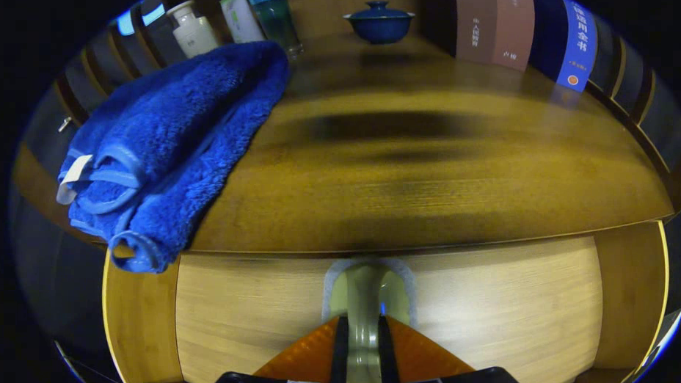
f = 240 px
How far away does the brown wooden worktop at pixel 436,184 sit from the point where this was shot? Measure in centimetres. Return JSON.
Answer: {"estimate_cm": 9.3}
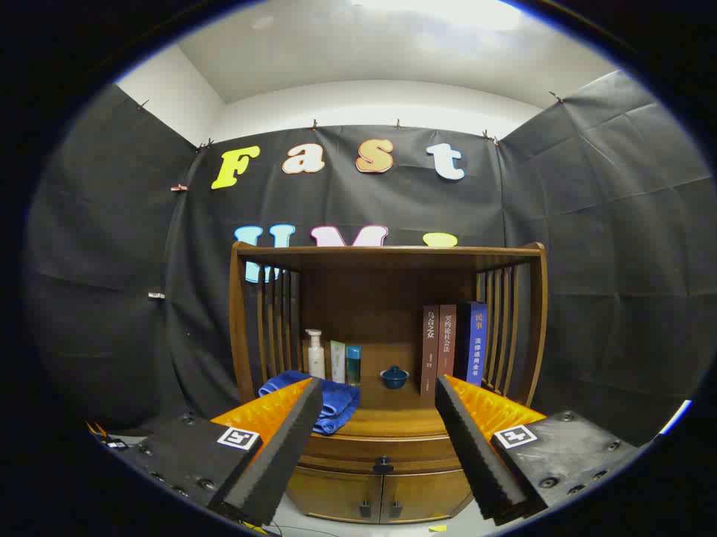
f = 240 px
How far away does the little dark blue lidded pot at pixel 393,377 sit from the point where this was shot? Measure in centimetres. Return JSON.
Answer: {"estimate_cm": 56.1}
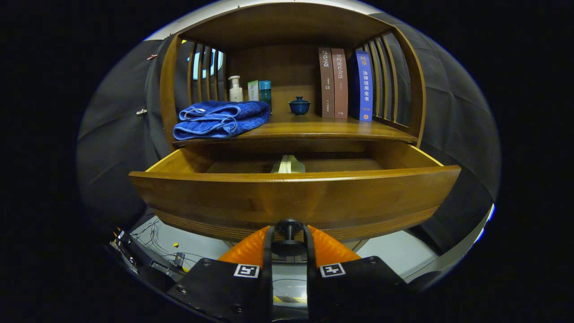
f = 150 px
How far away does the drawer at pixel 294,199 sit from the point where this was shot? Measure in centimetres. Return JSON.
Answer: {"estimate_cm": 12.7}
